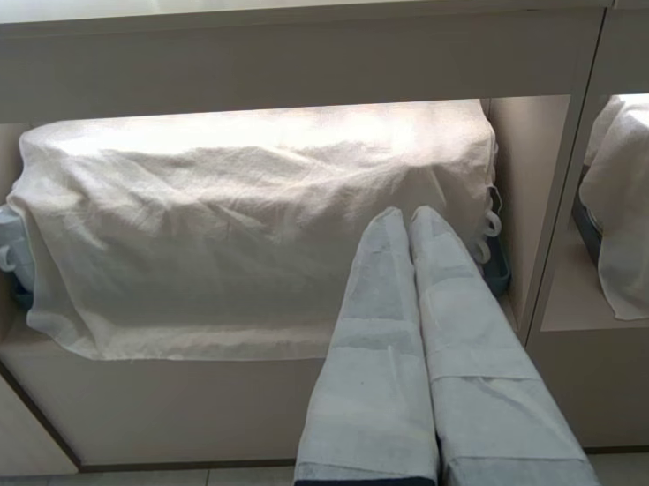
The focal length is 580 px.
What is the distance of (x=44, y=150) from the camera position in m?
0.924

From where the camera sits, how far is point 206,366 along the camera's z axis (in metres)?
0.915

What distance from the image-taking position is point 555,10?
0.525 metres

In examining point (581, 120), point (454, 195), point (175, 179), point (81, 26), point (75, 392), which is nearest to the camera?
point (81, 26)

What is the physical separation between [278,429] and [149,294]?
35.1cm

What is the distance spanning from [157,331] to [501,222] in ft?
1.846

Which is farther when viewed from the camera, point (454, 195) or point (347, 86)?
point (454, 195)

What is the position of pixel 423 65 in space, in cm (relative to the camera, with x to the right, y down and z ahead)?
(9.9, -17.6, 56.5)

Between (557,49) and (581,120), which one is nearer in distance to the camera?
(557,49)

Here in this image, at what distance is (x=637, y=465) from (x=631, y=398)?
215 millimetres

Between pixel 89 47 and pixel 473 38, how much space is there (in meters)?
0.369

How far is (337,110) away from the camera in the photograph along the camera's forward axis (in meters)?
0.918

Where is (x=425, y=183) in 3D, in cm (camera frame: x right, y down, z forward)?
(14.4, -8.5, 80.2)

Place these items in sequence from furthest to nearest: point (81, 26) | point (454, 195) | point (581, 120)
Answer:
1. point (454, 195)
2. point (581, 120)
3. point (81, 26)

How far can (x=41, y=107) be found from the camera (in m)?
0.612

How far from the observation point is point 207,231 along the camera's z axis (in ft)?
2.828

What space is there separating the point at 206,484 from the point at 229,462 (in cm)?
6.1

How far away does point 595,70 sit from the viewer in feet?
1.862

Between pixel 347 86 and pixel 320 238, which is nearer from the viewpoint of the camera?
pixel 347 86

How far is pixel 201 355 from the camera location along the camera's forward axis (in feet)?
2.892

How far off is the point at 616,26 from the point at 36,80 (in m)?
0.573

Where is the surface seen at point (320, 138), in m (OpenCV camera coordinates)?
(-0.005, -0.161, 0.890)

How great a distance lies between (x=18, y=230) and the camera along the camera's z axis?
86.9 cm
